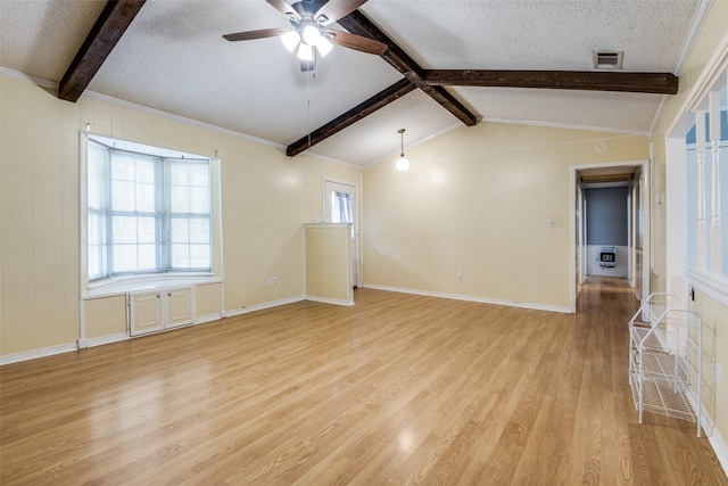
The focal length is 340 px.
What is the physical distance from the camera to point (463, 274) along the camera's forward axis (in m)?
5.92

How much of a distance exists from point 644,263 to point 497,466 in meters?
4.71

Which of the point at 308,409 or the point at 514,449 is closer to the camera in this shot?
the point at 514,449

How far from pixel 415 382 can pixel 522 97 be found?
3764 millimetres

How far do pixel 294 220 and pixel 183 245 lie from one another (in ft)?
5.83

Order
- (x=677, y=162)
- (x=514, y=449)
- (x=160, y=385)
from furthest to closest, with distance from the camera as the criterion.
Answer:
(x=677, y=162) → (x=160, y=385) → (x=514, y=449)

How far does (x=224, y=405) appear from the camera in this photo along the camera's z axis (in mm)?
2363

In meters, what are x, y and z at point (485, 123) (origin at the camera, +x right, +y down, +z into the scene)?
(2.04, -2.01, 5.65)

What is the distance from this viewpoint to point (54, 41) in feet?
9.36

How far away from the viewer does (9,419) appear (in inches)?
86.5

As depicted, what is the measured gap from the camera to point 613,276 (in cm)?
876

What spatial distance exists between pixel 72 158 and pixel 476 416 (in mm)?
4473

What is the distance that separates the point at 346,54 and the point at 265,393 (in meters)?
3.43

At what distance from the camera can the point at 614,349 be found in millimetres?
3422

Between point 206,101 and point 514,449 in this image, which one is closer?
point 514,449

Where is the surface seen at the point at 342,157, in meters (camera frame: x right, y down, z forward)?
(-0.42, -1.69, 6.64)

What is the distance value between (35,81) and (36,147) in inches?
25.0

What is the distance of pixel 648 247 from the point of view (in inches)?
183

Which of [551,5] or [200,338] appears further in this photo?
[200,338]

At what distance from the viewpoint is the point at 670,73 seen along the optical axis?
2.97 meters

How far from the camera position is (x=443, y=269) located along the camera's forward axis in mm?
6168

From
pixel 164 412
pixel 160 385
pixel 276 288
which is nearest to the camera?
pixel 164 412

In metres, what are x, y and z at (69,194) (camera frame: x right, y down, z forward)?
(-3.05, -0.51, 3.48)
